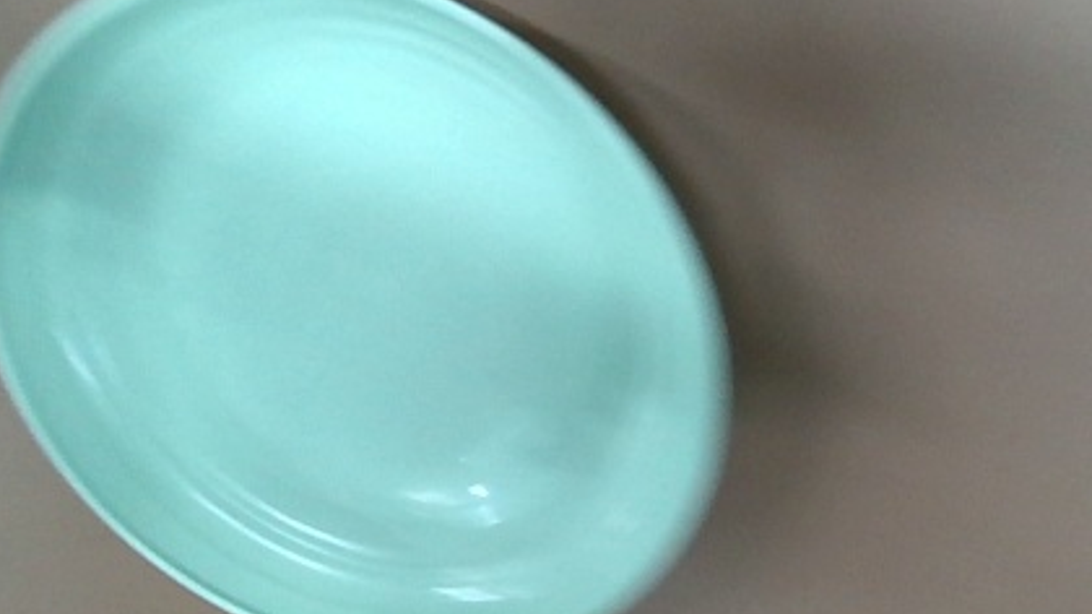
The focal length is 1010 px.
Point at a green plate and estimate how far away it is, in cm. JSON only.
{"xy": [349, 310], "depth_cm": 27.0}
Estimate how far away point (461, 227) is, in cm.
25.5
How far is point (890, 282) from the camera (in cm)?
24.6
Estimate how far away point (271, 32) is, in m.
0.239
